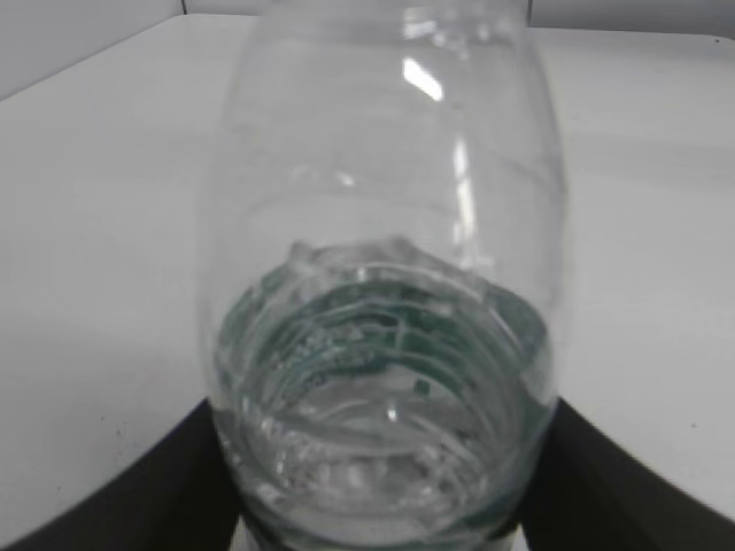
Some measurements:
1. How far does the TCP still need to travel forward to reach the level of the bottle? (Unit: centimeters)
15.5cm.
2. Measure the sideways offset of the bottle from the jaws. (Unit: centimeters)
0.4cm right.
